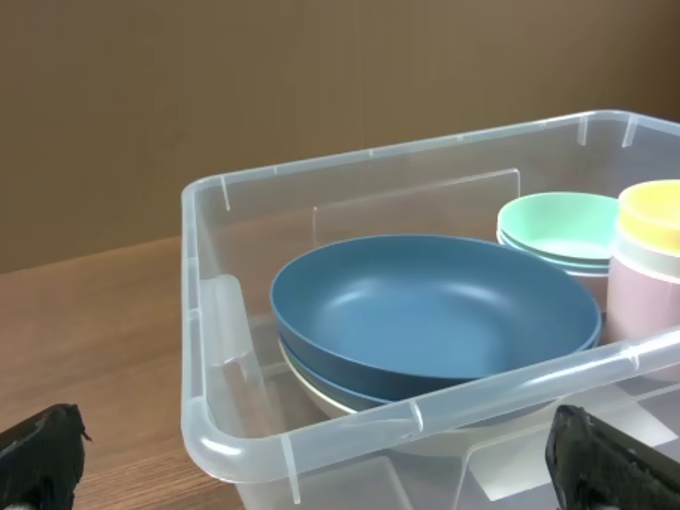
> Does the spot at (60, 278) or the spot at (229, 187) sit farther from the camera?
The spot at (60, 278) is further away.
> Estimate depth: the spot at (638, 153). Use mm.
Close to 414 millimeters.
> depth check: the spot at (622, 461) vs the spot at (62, 359), which is farther
The spot at (62, 359), by depth.
> Which of the spot at (175, 65) or the spot at (580, 280) is the shorter distance from the camera?
The spot at (580, 280) is nearer the lens.
> Distance between the spot at (622, 461) and the spot at (229, 187) please
Use mm.
Around 330 millimeters.
